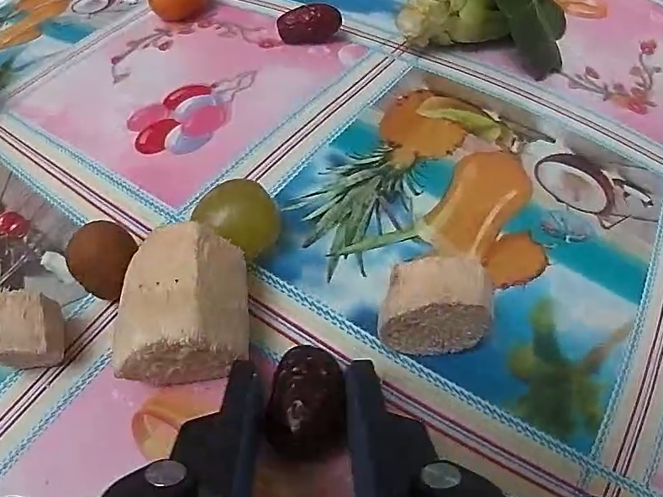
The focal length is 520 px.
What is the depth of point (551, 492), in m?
0.107
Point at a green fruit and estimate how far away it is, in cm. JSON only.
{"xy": [237, 210], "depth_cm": 14.2}
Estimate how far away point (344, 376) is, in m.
0.118
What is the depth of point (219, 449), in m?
0.087
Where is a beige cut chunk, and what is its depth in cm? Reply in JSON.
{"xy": [22, 332], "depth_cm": 11.8}
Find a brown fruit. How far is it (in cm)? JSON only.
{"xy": [101, 248], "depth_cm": 13.5}
